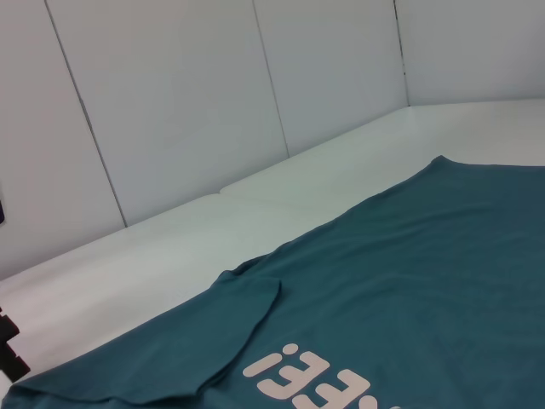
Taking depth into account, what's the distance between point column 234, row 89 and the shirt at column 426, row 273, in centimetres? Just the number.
64.0
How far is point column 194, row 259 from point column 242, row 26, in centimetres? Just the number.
52.9
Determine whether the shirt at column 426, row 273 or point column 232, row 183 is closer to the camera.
shirt at column 426, row 273
